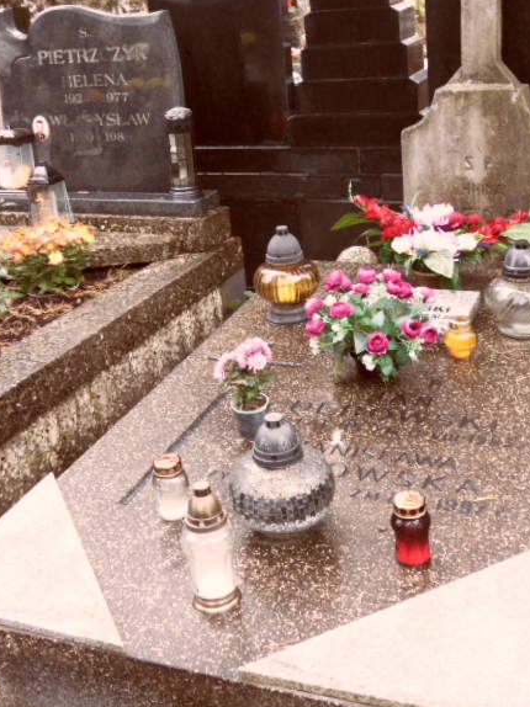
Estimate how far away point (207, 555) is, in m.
1.334
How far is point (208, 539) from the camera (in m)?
1.334
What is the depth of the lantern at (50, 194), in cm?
364.5
